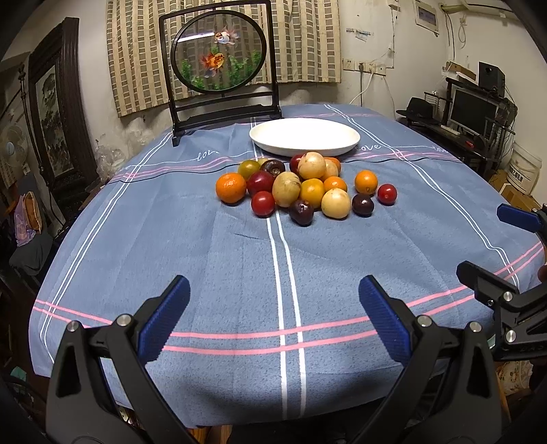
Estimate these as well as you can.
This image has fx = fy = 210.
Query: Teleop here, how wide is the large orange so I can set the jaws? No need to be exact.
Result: 0.04 m
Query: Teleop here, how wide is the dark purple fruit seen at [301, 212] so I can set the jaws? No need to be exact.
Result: 0.03 m
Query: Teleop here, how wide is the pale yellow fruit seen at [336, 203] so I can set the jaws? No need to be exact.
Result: 0.04 m
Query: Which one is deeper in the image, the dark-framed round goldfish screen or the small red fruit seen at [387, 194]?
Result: the dark-framed round goldfish screen
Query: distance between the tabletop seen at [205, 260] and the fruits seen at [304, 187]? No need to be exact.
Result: 0.15 m
